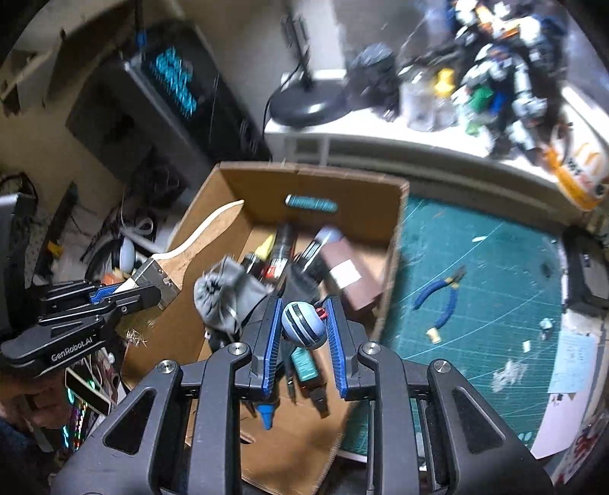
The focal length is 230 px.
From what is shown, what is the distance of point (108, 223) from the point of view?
2.137ft

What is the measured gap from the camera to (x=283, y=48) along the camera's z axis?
0.349 metres

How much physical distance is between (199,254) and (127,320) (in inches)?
7.45

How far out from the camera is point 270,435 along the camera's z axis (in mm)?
246

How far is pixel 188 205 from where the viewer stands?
71.8 centimetres

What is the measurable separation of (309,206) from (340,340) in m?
0.278

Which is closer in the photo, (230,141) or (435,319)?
(435,319)

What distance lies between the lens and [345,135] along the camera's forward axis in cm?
31.8

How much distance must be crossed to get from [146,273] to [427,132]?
383 millimetres

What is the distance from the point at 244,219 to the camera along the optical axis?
423 mm

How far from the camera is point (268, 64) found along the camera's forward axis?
0.382 meters

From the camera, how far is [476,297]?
11.51 inches

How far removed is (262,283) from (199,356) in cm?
18.6

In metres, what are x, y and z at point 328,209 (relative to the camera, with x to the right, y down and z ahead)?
(0.037, -0.052, 0.337)

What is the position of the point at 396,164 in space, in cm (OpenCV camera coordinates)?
(18.2, -15.8, 41.5)

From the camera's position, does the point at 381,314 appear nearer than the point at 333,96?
Yes

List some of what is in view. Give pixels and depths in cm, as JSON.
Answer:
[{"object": "blue-grey striped ball", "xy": [303, 324], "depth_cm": 11.1}, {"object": "brush handle", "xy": [205, 228], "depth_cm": 22.2}, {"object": "green cutting mat", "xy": [495, 266], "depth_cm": 30.2}, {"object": "box", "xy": [342, 190], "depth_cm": 28.7}]

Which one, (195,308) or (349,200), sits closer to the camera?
(349,200)
